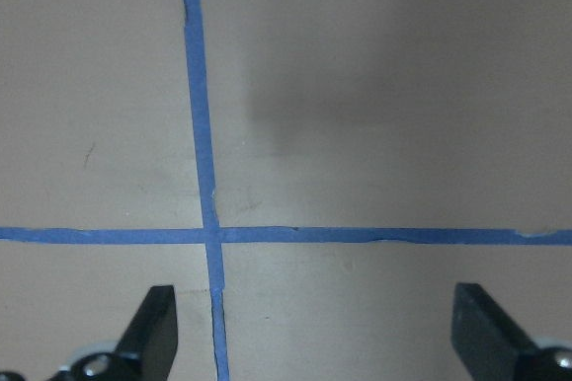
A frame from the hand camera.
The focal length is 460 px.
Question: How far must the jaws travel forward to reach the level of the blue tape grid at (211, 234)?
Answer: About 11.9 cm.

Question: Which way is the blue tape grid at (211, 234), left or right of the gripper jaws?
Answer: Looks like left.

